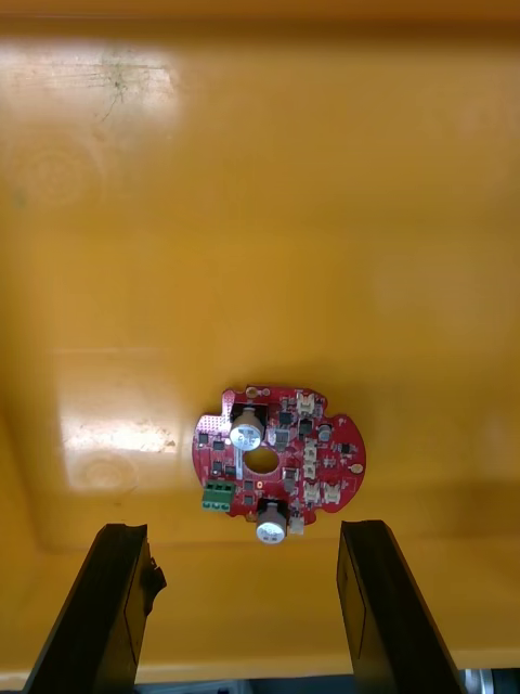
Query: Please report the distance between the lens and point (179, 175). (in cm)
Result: 17.3
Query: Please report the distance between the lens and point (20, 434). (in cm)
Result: 22.2
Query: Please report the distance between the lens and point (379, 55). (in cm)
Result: 15.8
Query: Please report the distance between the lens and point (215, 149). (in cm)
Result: 16.9
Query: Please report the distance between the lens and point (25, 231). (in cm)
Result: 18.0
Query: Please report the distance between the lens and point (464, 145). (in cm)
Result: 17.2
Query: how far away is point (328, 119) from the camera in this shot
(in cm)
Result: 16.6
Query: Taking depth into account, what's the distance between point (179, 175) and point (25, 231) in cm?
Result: 7.0
